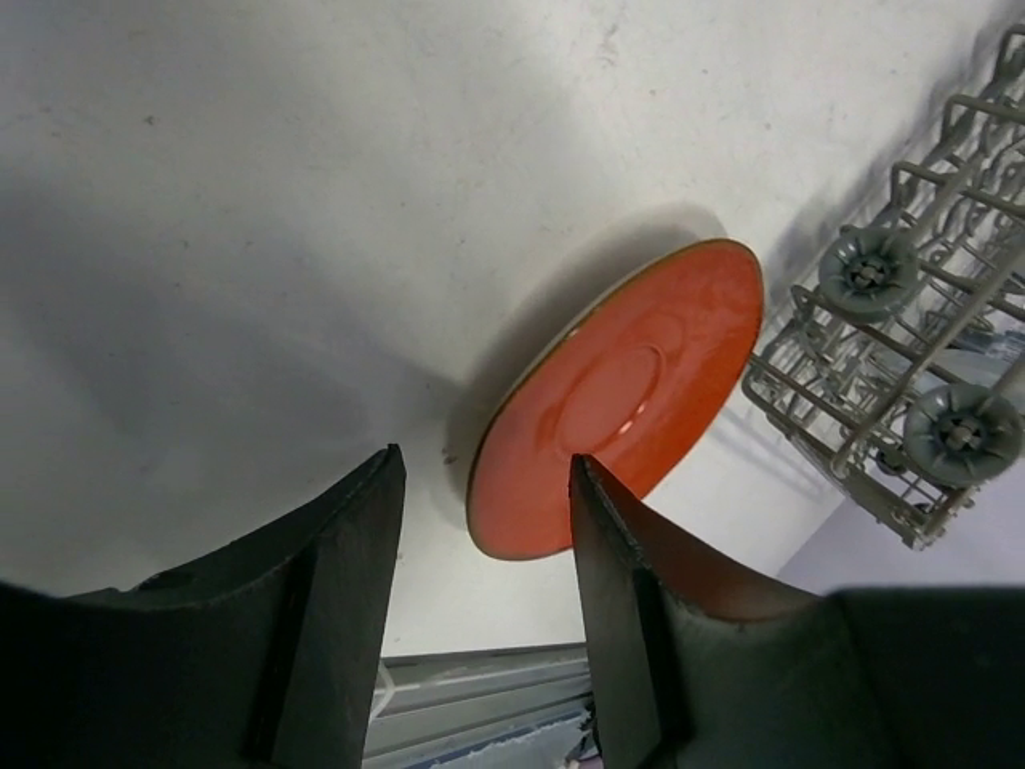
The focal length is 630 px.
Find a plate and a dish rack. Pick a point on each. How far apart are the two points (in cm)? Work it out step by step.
Plate: pixel (628, 388), depth ≈ 19.7 cm
Dish rack: pixel (908, 375), depth ≈ 20.8 cm
Gap across the image ≈ 9.6 cm
Depth gap = 20.8 - 19.7 = 1.1 cm
Total distance = sqrt(gap across the image^2 + depth gap^2) = sqrt(9.6^2 + 1.1^2) = 9.7 cm
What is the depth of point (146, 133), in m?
0.086
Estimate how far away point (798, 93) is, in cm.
17.8
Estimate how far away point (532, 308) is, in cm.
16.2
